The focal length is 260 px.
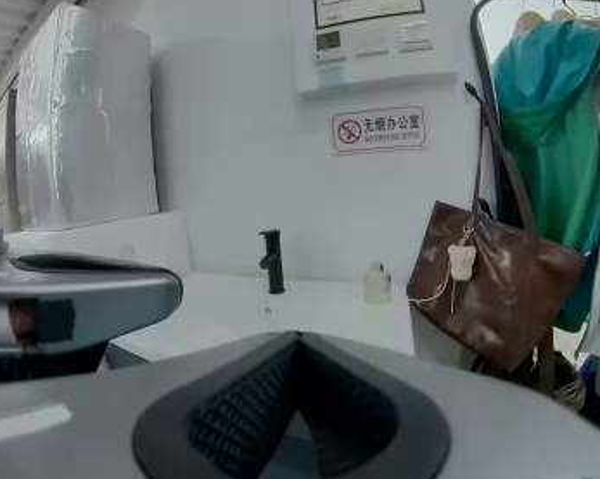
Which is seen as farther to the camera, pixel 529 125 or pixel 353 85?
pixel 353 85

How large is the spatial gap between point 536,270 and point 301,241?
580 mm

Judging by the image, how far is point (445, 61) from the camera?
49.2 centimetres

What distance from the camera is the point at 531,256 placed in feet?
1.362

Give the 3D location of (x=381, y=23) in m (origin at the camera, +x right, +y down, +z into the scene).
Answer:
(0.210, -0.545, 0.516)

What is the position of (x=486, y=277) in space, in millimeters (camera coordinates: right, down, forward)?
(387, 87, 479)

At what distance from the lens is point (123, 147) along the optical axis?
70.6 centimetres

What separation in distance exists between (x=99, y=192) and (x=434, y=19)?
1.034 m

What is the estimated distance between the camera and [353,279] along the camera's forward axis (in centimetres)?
73.3

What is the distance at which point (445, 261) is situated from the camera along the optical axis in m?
0.557

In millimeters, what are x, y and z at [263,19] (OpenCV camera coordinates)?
(-117, -689, 652)

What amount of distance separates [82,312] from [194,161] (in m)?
0.849

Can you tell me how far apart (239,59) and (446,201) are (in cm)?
75.4

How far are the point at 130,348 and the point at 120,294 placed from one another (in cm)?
50.8

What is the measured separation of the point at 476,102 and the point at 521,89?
0.112 meters

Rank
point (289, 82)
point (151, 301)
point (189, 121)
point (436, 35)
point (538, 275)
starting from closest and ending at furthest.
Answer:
point (151, 301)
point (538, 275)
point (436, 35)
point (289, 82)
point (189, 121)

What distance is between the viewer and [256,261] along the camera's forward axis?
0.830 m

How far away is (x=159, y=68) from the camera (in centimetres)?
81.8

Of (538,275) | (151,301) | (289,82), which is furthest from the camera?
(289,82)

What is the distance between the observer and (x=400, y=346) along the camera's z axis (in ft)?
1.463

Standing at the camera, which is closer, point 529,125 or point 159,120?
point 529,125

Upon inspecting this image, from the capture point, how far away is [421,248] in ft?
2.113

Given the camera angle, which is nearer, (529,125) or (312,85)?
(529,125)
